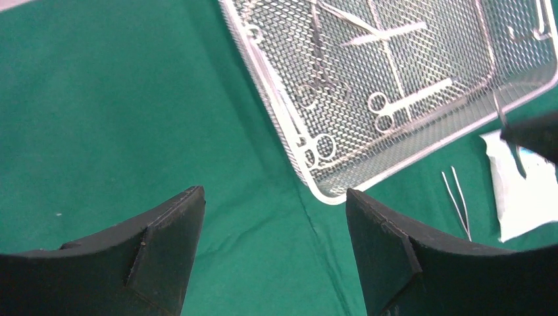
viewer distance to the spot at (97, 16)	28.2 centimetres
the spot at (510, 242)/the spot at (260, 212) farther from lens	the spot at (510, 242)
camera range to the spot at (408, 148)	33.5 centimetres
